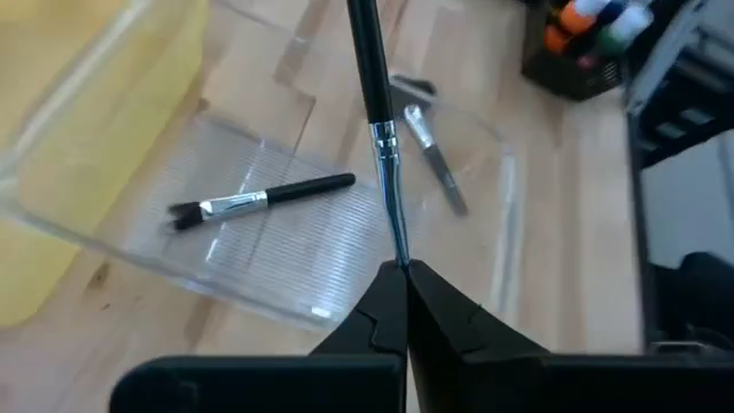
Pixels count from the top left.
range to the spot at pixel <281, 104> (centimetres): 32
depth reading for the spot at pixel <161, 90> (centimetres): 26
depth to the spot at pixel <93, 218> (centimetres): 24
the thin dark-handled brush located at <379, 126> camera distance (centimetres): 9
